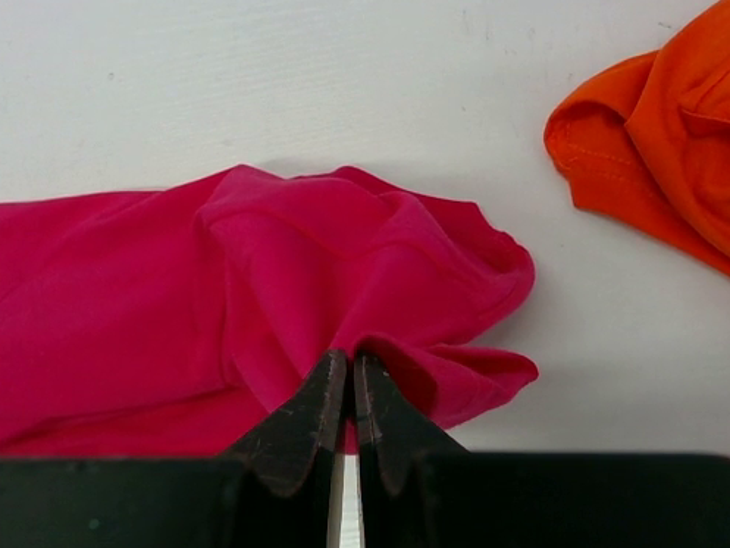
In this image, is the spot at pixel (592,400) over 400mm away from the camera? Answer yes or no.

No.

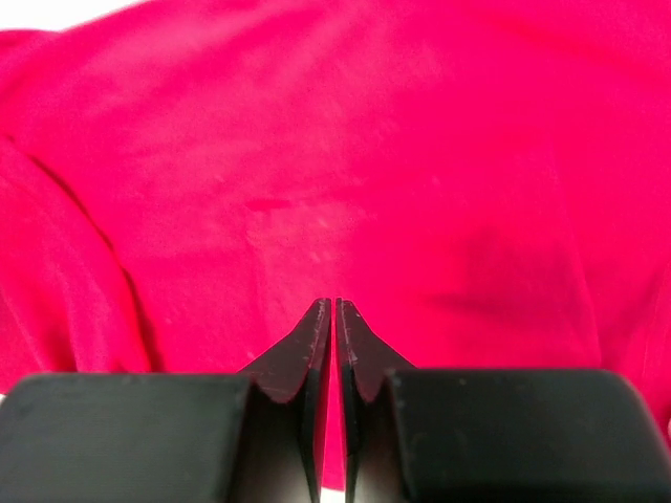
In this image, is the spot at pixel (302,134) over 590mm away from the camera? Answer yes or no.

No.

